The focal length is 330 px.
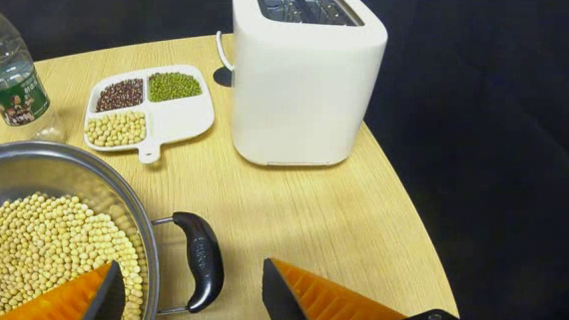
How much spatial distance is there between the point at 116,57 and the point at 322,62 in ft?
1.239

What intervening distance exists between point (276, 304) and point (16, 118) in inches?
11.56

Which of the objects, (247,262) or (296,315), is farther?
(247,262)

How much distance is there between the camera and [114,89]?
1.159 feet

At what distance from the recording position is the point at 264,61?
8.30 inches

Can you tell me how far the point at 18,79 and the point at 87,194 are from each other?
14.3 cm

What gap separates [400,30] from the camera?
62.9cm

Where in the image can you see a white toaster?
(306, 72)

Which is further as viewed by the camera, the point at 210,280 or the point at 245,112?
the point at 245,112

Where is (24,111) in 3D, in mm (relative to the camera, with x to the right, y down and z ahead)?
(-244, -49, 227)

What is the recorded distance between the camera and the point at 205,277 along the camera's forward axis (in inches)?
7.01

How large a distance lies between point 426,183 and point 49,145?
2.432ft

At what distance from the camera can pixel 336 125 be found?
0.261 meters

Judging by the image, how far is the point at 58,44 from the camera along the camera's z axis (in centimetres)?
44.8

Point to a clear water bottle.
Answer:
[5,62]

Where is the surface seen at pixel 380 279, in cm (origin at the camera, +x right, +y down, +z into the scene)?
(8.5, 10.9, 23.8)

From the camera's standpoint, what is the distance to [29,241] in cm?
20.2

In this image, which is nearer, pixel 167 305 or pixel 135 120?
pixel 167 305

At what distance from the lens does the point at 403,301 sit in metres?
0.226
